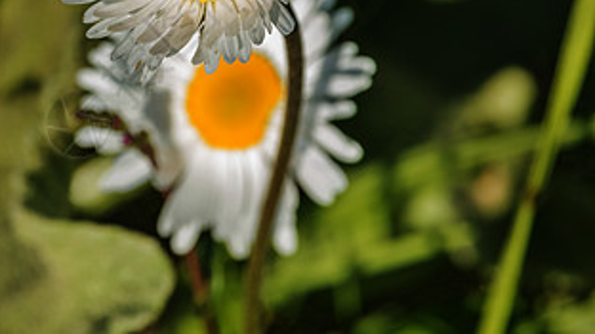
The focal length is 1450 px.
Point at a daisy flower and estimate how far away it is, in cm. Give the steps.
Position in the image: (233, 130)
Endpoints: (103, 180), (370, 81)
Size in the image = sqrt((370 - 103)^2 + (180 - 81)^2) = 285 px
Real size: about 2.5 cm
Distance from the camera = focal length * real size / size in the image = 1450 * 2.5 / 285 = 12.7 cm
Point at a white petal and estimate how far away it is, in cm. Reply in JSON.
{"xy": [126, 172], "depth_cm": 13.0}
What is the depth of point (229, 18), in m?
0.101
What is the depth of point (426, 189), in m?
0.143
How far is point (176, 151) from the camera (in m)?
0.130
